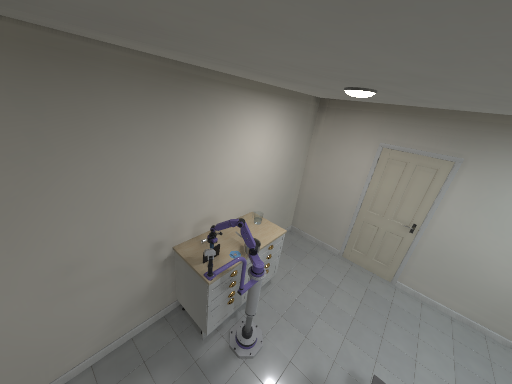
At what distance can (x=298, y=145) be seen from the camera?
326.7 centimetres

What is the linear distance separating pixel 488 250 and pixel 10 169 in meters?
4.35

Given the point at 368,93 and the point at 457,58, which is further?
the point at 368,93

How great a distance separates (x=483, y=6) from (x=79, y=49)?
1613mm

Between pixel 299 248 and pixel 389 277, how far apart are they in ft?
4.76

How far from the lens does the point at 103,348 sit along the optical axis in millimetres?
1862

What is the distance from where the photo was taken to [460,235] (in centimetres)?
252.6

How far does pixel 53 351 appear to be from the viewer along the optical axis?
5.064ft

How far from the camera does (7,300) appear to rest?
1235 mm

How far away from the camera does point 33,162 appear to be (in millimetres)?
1111

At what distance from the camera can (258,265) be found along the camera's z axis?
1.72 metres

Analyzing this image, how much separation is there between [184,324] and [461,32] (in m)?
2.87

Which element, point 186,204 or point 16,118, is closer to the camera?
point 16,118

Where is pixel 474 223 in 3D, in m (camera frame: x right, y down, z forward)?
(2.630, 0.379, 2.419)

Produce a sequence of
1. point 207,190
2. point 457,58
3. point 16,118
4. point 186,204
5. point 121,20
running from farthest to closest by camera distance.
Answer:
point 207,190
point 186,204
point 16,118
point 121,20
point 457,58

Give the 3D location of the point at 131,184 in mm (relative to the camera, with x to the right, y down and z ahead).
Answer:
(-954, -57, 1539)

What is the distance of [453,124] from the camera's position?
7.694 ft

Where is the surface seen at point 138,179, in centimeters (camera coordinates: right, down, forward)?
(-91.5, -9.7, 156.5)

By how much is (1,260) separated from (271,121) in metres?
2.51

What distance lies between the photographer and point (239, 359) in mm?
2002

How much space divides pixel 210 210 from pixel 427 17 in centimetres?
213.0

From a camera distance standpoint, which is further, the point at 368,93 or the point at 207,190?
the point at 207,190

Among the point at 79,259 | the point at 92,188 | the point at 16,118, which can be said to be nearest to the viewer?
the point at 16,118
